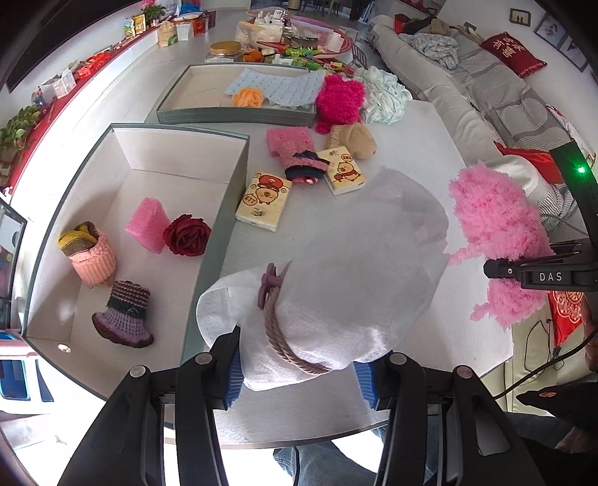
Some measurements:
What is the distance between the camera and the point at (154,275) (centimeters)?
About 24.7 centimeters
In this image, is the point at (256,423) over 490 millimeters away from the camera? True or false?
False
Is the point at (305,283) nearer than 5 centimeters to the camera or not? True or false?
False
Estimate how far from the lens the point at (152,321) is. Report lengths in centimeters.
About 22.7 centimeters
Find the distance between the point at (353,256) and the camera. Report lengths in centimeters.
About 7.6 centimeters
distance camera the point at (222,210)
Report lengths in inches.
About 8.1 inches
